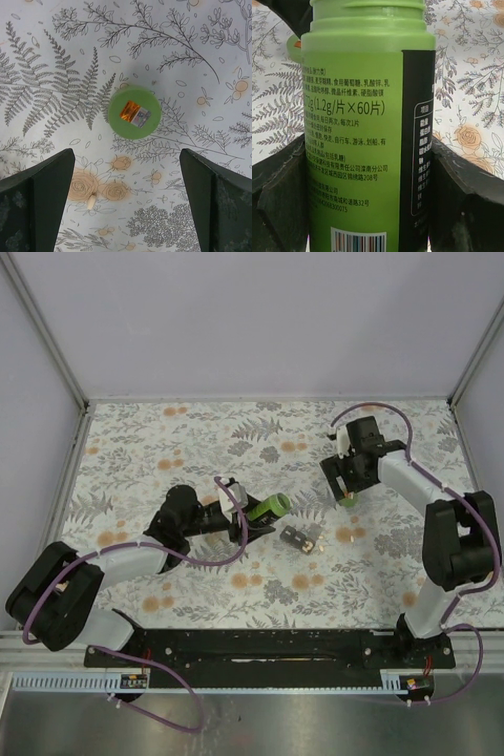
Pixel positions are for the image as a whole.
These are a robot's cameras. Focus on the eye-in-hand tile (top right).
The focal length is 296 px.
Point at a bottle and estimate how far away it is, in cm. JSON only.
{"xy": [364, 112], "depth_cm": 9.0}
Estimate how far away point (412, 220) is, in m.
0.10
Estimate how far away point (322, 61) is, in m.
0.09
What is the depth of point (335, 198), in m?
0.10
